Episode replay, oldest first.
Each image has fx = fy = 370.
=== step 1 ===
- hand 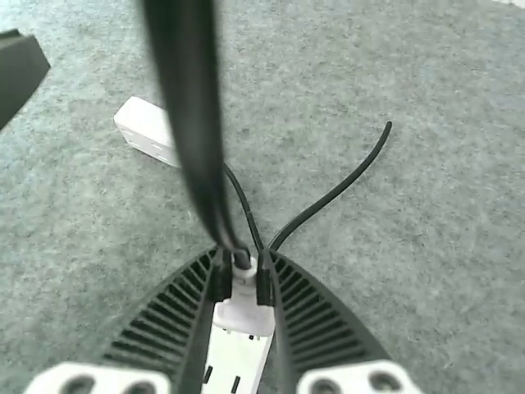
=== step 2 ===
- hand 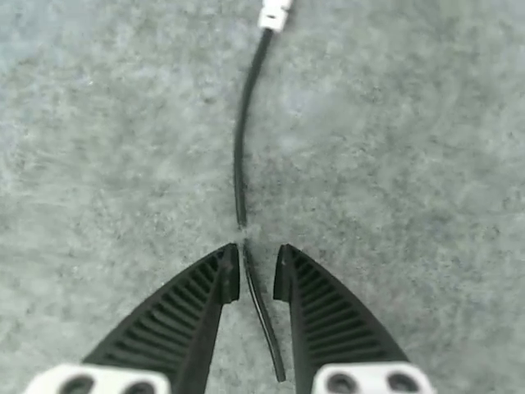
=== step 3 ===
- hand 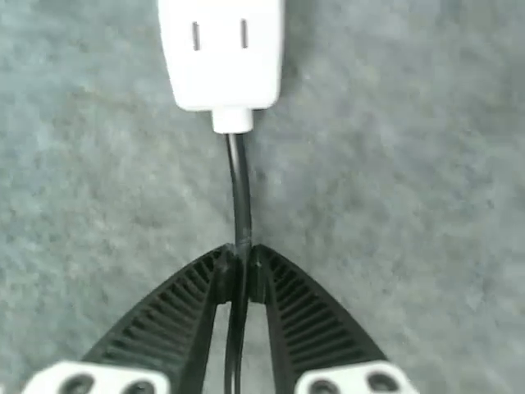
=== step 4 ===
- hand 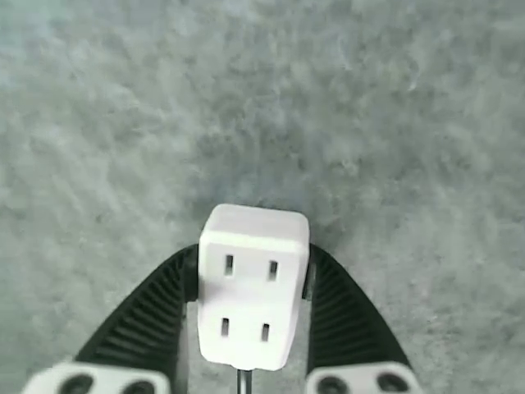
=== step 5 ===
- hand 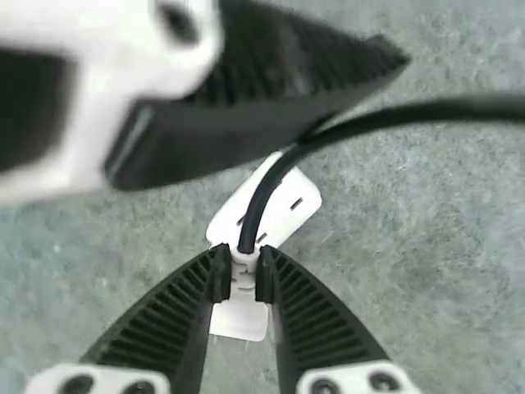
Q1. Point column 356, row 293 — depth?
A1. The camera is 8 in from point column 356, row 293.

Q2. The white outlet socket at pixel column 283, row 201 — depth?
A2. Close to 6 in.

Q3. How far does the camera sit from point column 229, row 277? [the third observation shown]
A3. 4 in, roughly.

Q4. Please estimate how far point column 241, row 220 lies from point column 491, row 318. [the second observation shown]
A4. Roughly 4 in.

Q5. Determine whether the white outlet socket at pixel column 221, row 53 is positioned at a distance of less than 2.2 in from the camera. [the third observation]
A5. No.

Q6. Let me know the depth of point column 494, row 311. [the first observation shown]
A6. 7 in from the camera.

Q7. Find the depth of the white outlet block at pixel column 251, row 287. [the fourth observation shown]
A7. About 4 in.

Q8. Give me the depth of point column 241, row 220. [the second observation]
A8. Looks like 5 in.

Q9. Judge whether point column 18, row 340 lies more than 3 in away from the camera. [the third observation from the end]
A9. Yes.

